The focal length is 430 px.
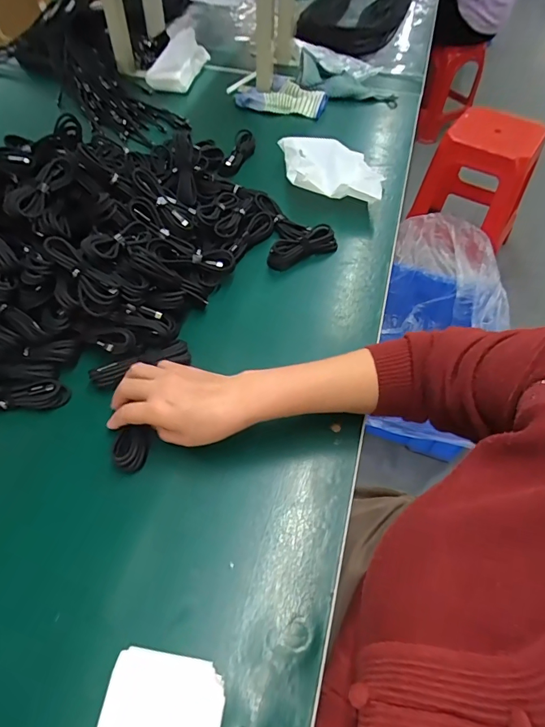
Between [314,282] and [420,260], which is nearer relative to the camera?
[314,282]

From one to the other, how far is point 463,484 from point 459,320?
134.9cm

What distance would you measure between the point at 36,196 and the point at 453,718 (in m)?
0.632

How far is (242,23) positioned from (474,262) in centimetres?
100.7

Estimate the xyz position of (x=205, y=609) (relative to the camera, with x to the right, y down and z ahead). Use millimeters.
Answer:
(-57, 211, 366)

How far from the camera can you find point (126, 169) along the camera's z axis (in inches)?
24.22

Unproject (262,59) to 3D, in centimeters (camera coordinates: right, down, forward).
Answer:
(-2.0, -62.9, 88.4)

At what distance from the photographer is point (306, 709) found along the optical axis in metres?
0.324

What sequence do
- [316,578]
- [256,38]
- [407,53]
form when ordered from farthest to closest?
[407,53] → [256,38] → [316,578]

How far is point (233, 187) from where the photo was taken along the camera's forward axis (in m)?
0.705

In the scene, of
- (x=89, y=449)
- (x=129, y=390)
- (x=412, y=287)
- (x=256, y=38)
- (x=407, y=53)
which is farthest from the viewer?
(x=412, y=287)

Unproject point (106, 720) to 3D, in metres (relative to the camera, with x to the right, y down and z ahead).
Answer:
(-0.123, 0.263, 0.315)

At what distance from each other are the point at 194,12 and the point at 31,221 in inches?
42.06

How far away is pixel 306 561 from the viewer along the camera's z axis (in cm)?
38.5

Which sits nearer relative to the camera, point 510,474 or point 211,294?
point 510,474

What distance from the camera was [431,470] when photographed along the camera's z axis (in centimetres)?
119.9

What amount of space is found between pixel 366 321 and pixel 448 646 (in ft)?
1.363

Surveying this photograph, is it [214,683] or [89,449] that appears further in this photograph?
[89,449]

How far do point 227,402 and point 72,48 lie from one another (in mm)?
972

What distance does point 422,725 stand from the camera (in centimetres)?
20.4

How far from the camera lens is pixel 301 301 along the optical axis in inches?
23.14

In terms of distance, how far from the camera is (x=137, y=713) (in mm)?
319

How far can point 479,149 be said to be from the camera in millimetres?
1465
